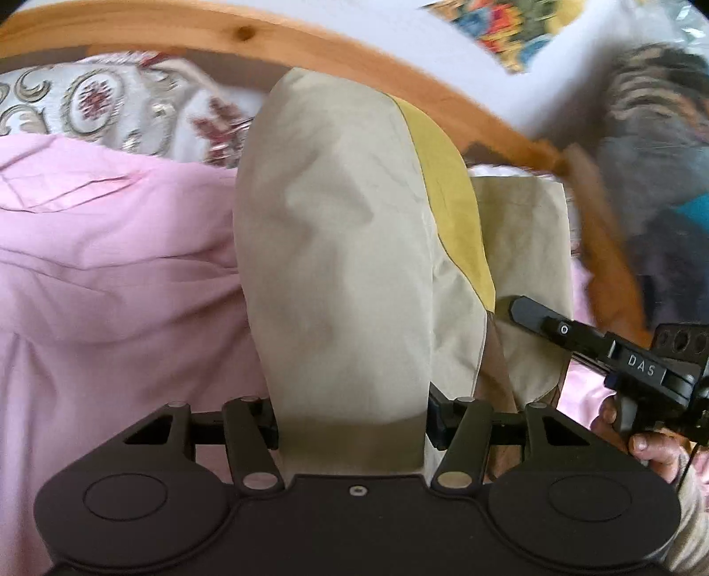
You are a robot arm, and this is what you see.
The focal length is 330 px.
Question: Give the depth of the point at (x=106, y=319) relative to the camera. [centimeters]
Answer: 18.8 centimeters

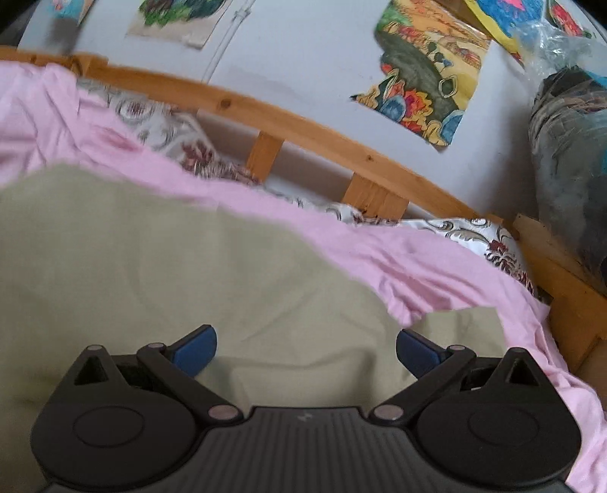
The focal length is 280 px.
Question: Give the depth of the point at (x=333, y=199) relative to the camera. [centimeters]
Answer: 54.1 centimeters

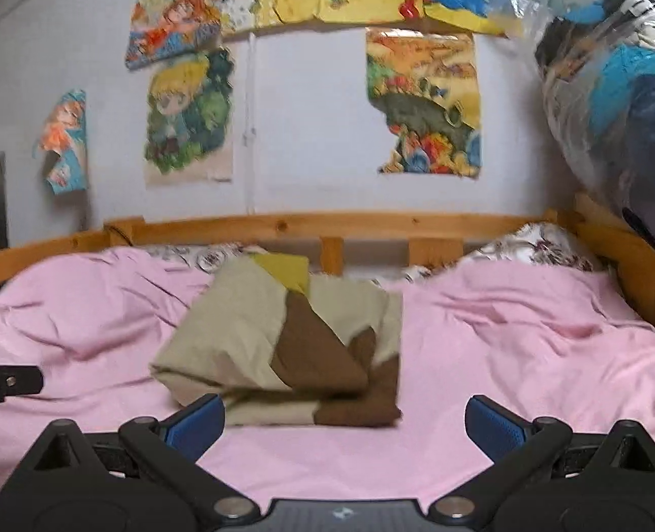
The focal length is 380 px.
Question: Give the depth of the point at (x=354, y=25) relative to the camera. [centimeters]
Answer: 79.1 centimeters

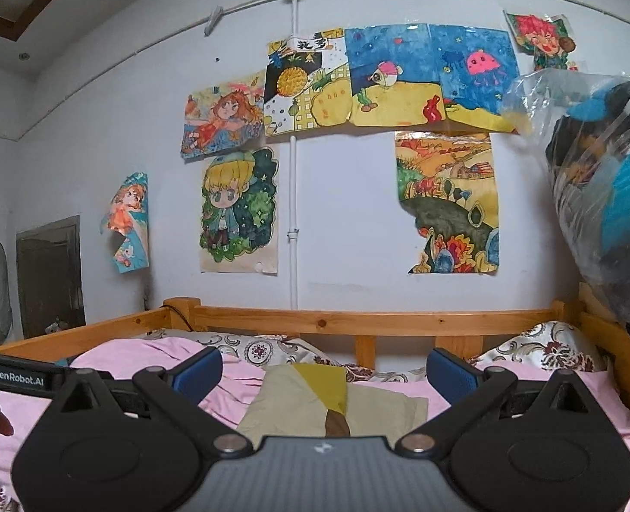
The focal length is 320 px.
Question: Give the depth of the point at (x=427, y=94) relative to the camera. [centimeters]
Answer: 75.2 centimeters

